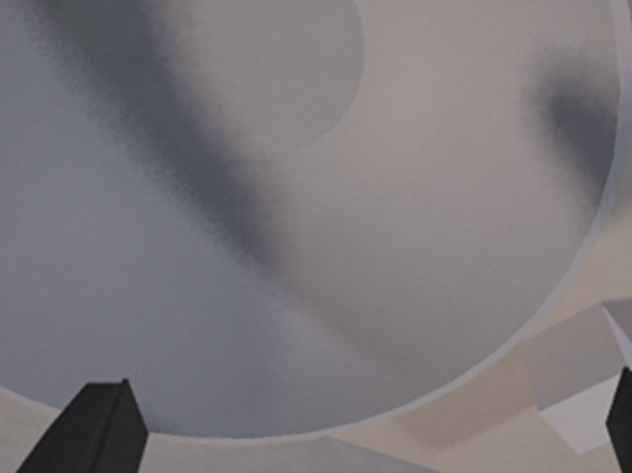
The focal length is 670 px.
Relative to the jaws, the side-to-side position of the block is 77 millimeters right.
To grasp the bowl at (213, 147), the jaws have to slide left.
Only counting the approach direction, the block is forward of the fingertip plane by 92 millimeters.
In the gripper's forward direction, the gap from the tips to the bowl measures 117 millimeters.
In the photo, the point at (120, 339) is found to the left of the gripper.
The straight-line distance between the gripper tips and the point at (36, 262) is 132 millimeters.
